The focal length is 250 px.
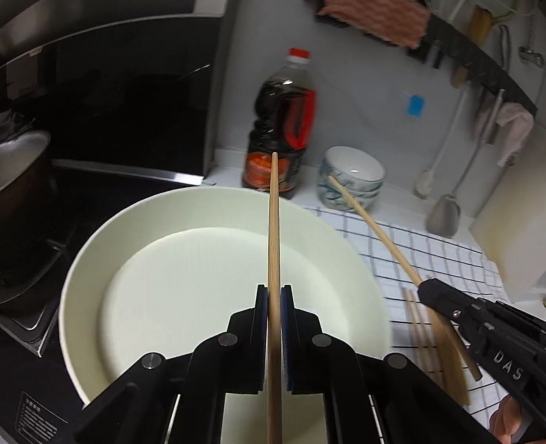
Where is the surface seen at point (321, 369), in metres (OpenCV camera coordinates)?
(0.015, 0.046, 0.066)

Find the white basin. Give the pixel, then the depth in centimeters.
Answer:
[86, 267], 17.8 centimeters

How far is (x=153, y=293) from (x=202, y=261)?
0.068 metres

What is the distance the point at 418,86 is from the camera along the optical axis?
1.203 feet

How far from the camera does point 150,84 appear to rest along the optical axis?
32.5 cm

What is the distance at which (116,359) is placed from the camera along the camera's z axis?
160 millimetres

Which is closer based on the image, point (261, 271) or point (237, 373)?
point (237, 373)

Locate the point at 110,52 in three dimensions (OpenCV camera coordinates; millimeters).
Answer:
(-280, -297, 277)

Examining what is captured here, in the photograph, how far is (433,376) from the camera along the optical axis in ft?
0.719

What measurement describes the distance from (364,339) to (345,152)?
0.342m

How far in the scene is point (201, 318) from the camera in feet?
0.711

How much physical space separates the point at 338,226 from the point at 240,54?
355 millimetres

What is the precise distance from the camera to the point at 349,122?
43.9 cm

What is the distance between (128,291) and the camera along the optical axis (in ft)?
0.710

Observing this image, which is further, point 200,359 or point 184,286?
point 184,286

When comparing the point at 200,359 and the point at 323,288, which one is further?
the point at 323,288

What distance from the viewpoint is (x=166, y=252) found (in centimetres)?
26.7

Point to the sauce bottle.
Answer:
(281,124)

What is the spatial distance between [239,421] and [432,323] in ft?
0.984
